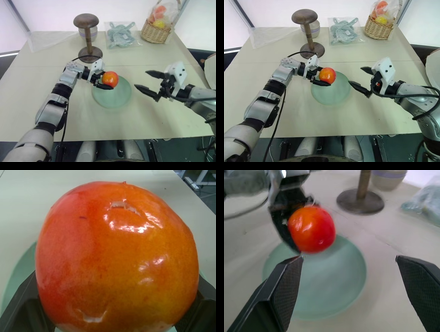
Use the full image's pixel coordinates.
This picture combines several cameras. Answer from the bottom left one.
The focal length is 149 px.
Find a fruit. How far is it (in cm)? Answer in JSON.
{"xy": [115, 256], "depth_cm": 5.1}
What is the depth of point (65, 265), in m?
0.05
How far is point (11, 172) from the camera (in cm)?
31.9
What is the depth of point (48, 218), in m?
0.06
